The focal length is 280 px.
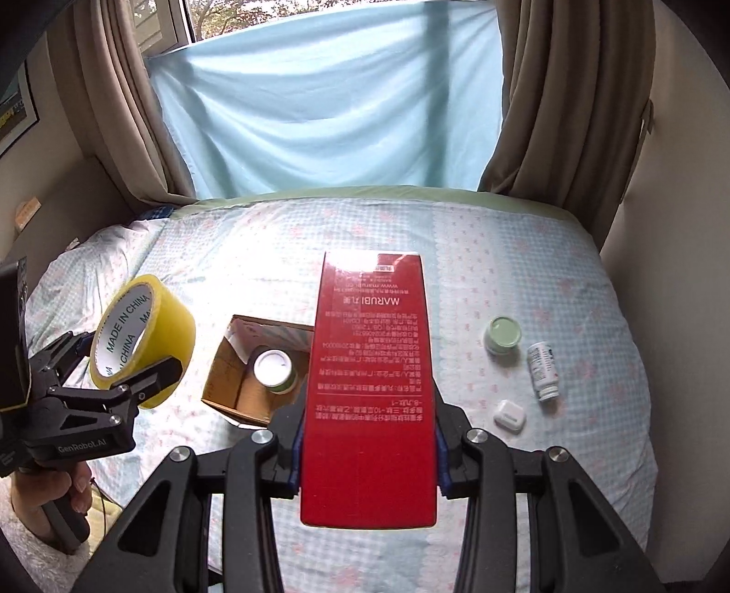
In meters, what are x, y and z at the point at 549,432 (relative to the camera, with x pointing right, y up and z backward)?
(0.329, -0.238, -0.379)

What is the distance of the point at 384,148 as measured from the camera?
0.926 m

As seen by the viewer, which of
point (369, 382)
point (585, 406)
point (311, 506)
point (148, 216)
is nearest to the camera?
point (311, 506)

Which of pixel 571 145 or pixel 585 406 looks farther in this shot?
pixel 571 145

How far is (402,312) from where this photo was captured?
98 mm

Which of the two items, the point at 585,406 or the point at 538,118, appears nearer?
the point at 585,406

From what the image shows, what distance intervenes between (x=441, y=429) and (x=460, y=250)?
24.32 inches

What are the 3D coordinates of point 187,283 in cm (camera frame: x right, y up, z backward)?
(-49.6, 4.3, -67.8)

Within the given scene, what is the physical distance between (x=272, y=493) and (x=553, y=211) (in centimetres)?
95.3

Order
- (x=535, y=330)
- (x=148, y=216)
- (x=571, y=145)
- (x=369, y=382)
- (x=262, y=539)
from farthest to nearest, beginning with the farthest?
1. (x=148, y=216)
2. (x=571, y=145)
3. (x=535, y=330)
4. (x=369, y=382)
5. (x=262, y=539)

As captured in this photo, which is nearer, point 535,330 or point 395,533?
point 395,533

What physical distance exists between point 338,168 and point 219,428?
957mm

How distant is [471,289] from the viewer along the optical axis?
57.5 centimetres

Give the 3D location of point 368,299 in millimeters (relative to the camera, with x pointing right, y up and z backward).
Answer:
(1, -1, -101)

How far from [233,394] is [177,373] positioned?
0.362 m

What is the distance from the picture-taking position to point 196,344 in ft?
1.831

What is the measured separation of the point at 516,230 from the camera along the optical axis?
0.663m

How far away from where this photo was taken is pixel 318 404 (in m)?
0.081

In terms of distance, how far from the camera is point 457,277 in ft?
1.958

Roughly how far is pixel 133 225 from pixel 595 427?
1.515 meters

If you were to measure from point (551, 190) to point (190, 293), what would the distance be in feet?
3.732

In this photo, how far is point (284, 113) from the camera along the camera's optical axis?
837 mm

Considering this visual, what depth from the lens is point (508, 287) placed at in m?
0.567
